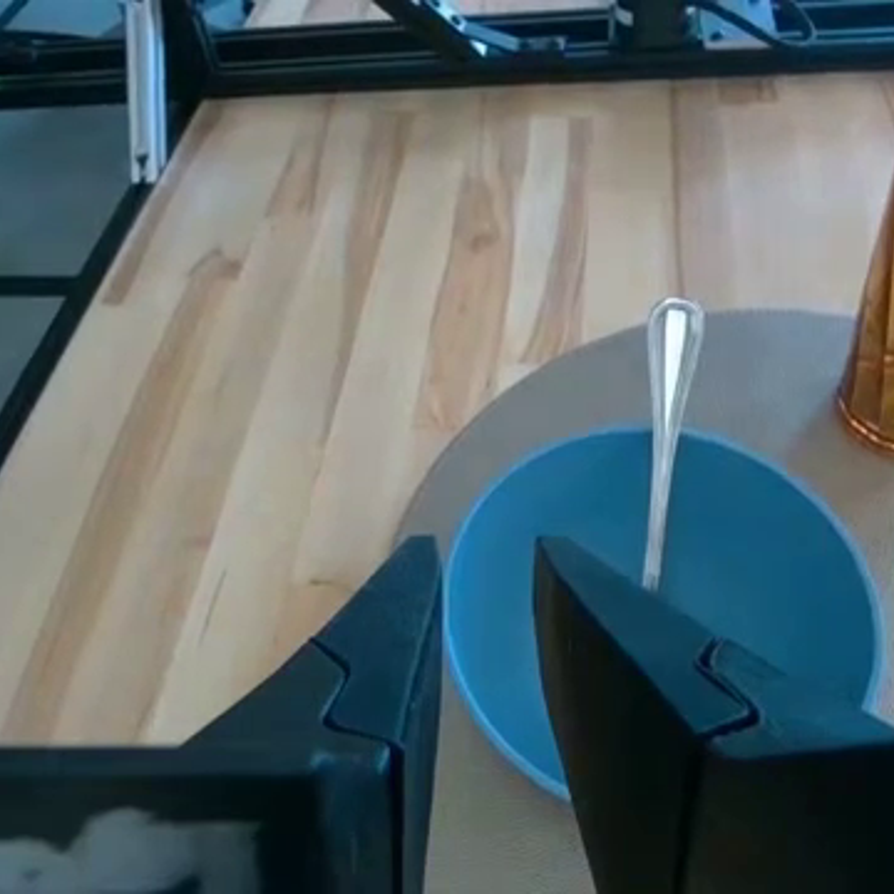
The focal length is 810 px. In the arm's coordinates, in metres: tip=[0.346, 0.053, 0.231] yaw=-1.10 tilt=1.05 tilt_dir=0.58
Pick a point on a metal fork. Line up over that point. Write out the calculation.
Metal fork: pixel (664, 448)
Going straight down, the gripper lands: below the image
Error right in the image ≈ 0.053 m
Error up in the image ≈ 0.145 m
Image right, in the arm's axes = (cos(yaw), sin(yaw)) = (cos(-1.10), sin(-1.10)) = (0.454, -0.891)
Image up, in the arm's axes = (-sin(yaw), cos(yaw)) = (0.891, 0.454)
Move = error right * image right + error up * image up = 0.053 * (0.454, -0.891) + 0.145 * (0.891, 0.454) = (0.153, 0.019) m
Target = tip + move = (0.346, 0.053) + (0.153, 0.019) = (0.499, 0.072) m
Distance to move = sqrt(0.153^2 + 0.019^2) = 0.154 m
Lined up to begin with (within 0.02 m)? 0.154 >= 0.02, so no
